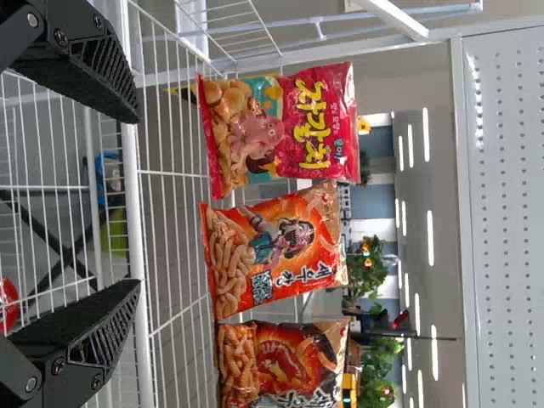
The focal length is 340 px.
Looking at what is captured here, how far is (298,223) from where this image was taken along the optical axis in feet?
1.517

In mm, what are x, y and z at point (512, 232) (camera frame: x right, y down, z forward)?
(328, 43, 451)

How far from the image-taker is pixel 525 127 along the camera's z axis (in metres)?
0.443

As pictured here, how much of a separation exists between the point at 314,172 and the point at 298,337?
0.233 m

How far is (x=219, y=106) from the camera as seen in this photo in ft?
1.463

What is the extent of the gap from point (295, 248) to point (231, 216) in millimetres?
99

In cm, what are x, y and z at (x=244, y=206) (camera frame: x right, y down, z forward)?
(-3.8, 0.9, 46.8)

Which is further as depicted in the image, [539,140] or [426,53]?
[426,53]

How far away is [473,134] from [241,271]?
0.367 meters

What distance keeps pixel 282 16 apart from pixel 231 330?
1.448 meters

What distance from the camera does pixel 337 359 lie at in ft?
1.539

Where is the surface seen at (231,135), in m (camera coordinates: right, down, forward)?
(-0.053, -0.088, 0.450)

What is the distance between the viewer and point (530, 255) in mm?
448

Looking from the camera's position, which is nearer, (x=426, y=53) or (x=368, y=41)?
(x=368, y=41)

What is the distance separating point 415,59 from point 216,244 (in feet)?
4.327

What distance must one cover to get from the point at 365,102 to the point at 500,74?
1.382 metres

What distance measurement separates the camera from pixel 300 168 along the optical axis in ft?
1.529

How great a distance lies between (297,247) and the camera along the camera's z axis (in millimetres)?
464

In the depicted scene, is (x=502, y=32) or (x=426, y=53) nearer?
(x=502, y=32)

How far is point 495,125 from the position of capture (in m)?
0.450

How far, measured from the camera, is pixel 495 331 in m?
0.458
